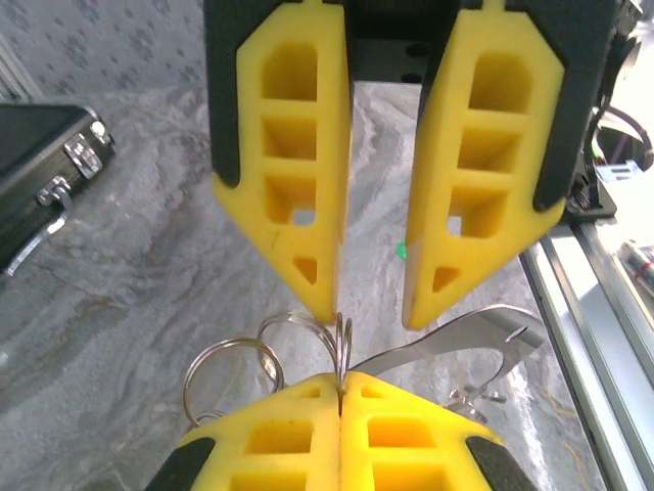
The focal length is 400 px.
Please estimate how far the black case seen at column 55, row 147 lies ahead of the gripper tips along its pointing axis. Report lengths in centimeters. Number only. 32.6
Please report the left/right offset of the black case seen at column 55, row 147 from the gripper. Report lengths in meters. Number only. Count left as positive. 0.280
